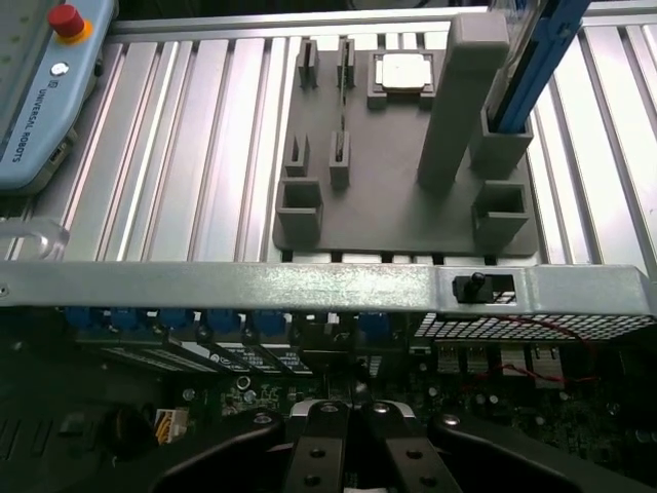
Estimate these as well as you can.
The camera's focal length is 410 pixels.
How far is pixel (597, 68) from me, looking through this camera (centimeters)?
Looks like 38.5 centimetres.
Need the closer of pixel (17, 332) and pixel (456, 283) to the camera.
pixel (456, 283)
Give me the range from the camera to pixel (535, 227). (Unit: centimeters)
About 31.6 centimetres.
Estimate the distance that separates pixel (431, 36) and pixel (17, 332). (Unit: centimeters)
About 42.7 centimetres.
